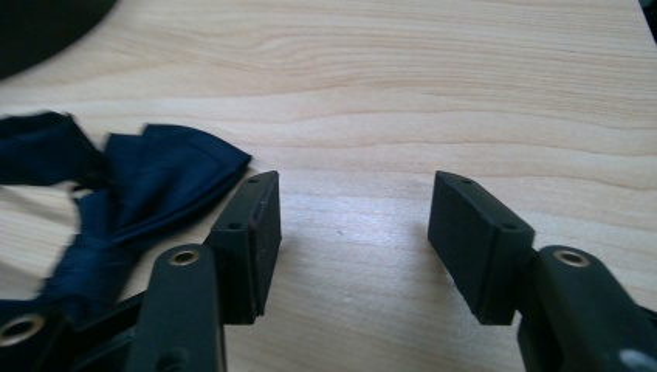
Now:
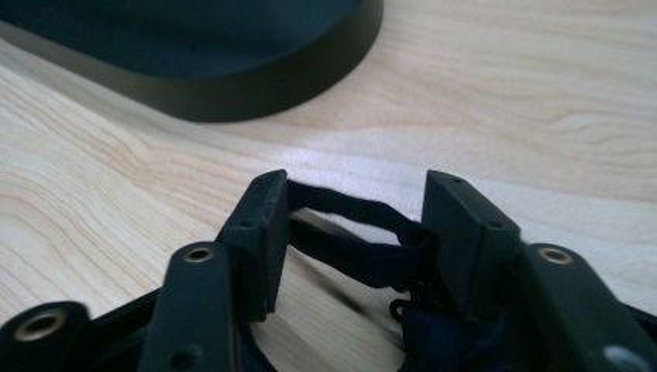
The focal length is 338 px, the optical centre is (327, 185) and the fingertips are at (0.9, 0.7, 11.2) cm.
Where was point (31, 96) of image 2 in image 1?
out of view
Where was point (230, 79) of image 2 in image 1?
out of view
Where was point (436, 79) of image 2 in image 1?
[164, 30]
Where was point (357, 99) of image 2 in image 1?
[91, 57]
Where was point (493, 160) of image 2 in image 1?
[204, 82]
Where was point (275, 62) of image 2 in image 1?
out of view
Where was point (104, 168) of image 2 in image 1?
out of view
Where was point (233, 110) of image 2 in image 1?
out of view
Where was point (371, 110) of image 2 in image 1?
[103, 63]
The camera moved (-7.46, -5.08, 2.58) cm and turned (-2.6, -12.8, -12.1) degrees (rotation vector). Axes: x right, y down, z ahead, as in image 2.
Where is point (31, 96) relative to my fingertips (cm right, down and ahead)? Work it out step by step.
Same point in image 1: out of view, so can't triangulate
Estimated depth ~ 18.9 cm
Right of the camera ~ -16.7 cm
Down from the camera ~ -5.0 cm
From the fingertips = (right, down, depth) - fingertips = (-16.7, -5.0, 18.9) - (0.9, 0.7, 11.2) = (-17.6, -5.7, 7.7) cm
Would the fingertips close on that exact spot? no
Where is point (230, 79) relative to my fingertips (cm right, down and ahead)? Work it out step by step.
Same point in image 1: out of view, so can't triangulate
Estimated depth ~ 13.3 cm
Right of the camera = (x - centre x) * depth / focal length = (230 - 327) * 13.3 / 338 = -3.8 cm
Down from the camera = (y - centre y) * depth / focal length = (79 - 185) * 13.3 / 338 = -4.2 cm
From the fingertips = (right, down, depth) - fingertips = (-3.8, -4.2, 13.3) - (0.9, 0.7, 11.2) = (-4.7, -4.9, 2.1) cm
Would the fingertips close on that exact spot? no
